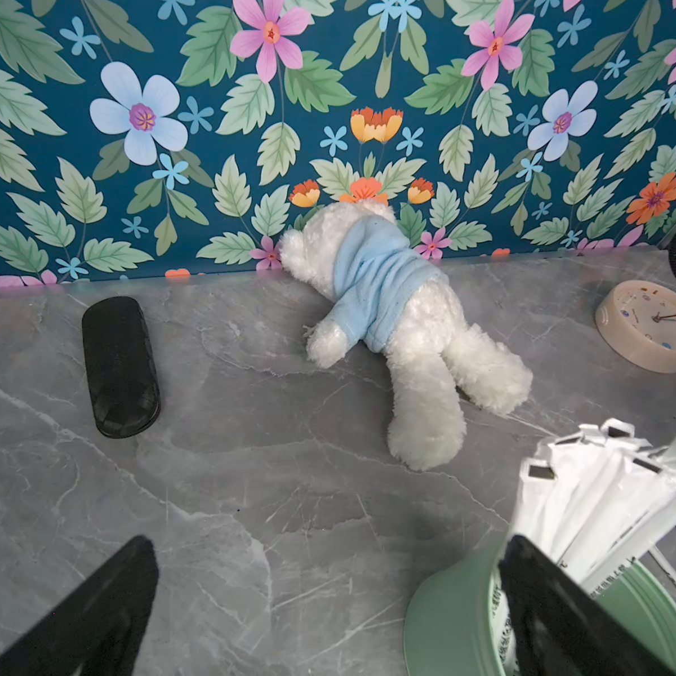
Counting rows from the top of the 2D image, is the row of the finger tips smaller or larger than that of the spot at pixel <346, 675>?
Smaller

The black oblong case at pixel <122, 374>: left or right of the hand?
Left

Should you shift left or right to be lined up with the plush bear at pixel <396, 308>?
Right

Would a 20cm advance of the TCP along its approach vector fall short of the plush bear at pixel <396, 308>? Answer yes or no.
Yes

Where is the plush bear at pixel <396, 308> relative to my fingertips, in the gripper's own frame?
6cm right / 6cm down / 29cm forward

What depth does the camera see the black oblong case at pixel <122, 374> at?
37cm

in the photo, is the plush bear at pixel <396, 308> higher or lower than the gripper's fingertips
Higher

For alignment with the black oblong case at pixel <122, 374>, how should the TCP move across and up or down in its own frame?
21cm left / 11cm down

